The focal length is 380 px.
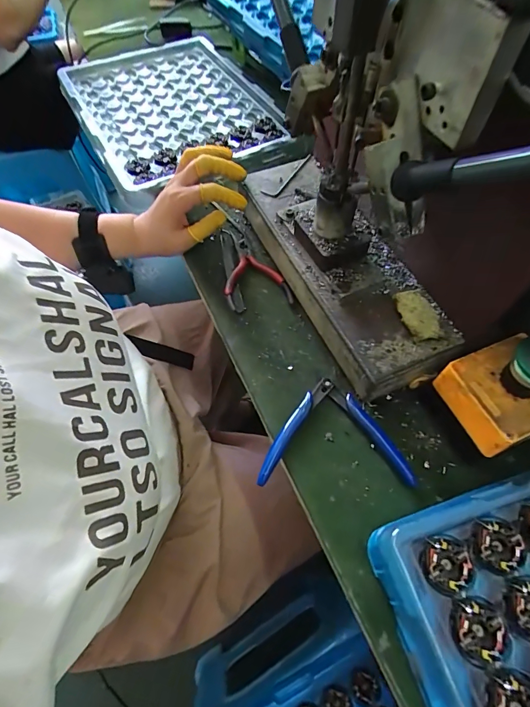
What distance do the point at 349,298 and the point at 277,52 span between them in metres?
0.452

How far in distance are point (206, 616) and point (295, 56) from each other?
579mm

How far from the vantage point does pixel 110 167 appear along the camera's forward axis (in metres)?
0.513

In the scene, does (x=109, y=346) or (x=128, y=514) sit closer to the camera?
(x=128, y=514)

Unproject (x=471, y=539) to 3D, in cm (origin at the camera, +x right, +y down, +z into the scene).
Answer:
(14.5, 13.0, 26.5)

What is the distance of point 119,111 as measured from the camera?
619 mm

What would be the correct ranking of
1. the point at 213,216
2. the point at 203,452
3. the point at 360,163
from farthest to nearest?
the point at 203,452 → the point at 213,216 → the point at 360,163

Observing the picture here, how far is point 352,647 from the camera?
47.2cm

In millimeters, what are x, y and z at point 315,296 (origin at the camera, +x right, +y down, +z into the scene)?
(47, -53, 353)

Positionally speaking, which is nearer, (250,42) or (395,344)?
(395,344)

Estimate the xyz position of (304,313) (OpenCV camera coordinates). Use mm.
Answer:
(41, -42, 398)

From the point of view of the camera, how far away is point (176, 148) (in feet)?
1.794

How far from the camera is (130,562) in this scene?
253 millimetres

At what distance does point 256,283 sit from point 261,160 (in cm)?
21.9

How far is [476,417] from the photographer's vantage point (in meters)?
0.282

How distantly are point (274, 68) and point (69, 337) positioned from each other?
55.6cm

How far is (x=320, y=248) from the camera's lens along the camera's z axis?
0.338m

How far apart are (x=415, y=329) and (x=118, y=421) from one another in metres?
0.249

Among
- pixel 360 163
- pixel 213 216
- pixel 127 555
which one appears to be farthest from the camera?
pixel 213 216

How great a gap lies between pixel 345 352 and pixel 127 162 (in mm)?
421

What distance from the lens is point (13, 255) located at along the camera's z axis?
0.881 ft

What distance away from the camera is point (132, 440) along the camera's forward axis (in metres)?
0.284

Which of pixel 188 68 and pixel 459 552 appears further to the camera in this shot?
pixel 188 68
